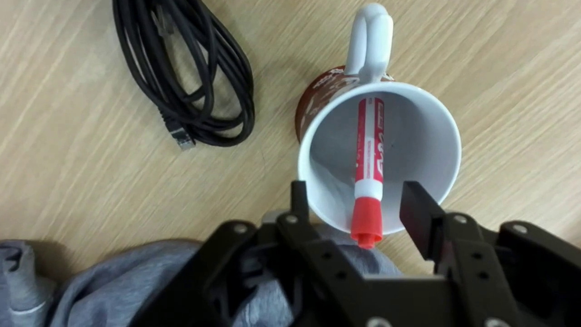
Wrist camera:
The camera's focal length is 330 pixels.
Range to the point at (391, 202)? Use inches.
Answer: 8.2
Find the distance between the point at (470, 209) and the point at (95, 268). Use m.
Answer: 0.341
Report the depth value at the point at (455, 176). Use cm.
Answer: 18.4
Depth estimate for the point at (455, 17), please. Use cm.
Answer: 24.3
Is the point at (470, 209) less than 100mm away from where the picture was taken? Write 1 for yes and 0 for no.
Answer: 0
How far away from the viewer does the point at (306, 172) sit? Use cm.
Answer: 19.1
